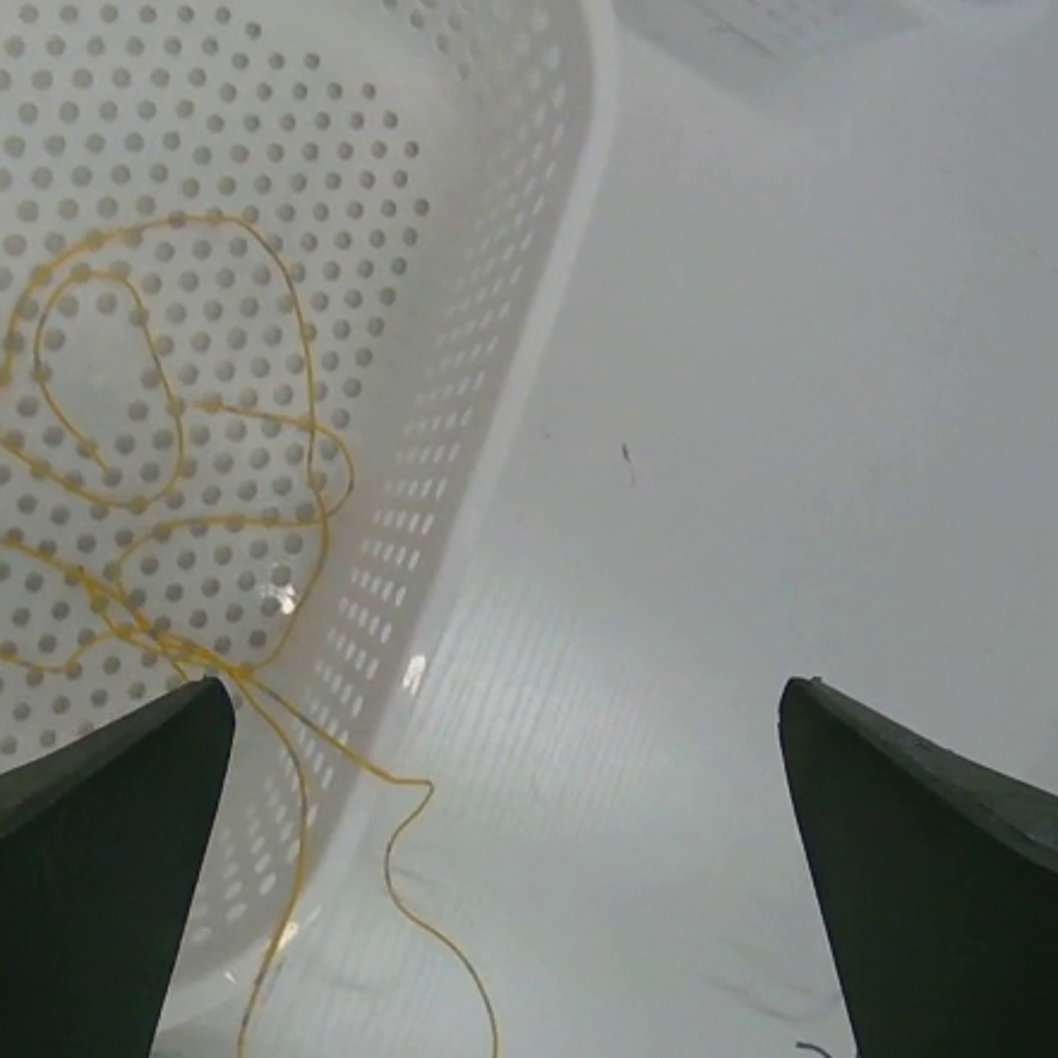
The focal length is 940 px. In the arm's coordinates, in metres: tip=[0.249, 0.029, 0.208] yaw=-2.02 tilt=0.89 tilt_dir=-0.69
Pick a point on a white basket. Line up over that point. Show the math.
White basket: pixel (413, 145)
Spot straight below the gripper: (330, 628)
Error right in the image ≈ 0.033 m
Error up in the image ≈ 0.175 m
Image right, in the arm's axes = (cos(yaw), sin(yaw)) = (cos(-2.02), sin(-2.02)) = (-0.434, -0.901)
Image up, in the arm's axes = (-sin(yaw), cos(yaw)) = (0.901, -0.434)
Move = error right · image right + error up · image up = 0.033 · (-0.434, -0.901) + 0.175 · (0.901, -0.434) = (0.143, -0.106) m
New position = tip + move = (0.249, 0.029) + (0.143, -0.106) = (0.392, -0.077) m
Distance to move = √(0.143² + (-0.106)²) = 0.178 m
Lined up already (within 0.02 m)? 0.178 ≥ 0.02, so no
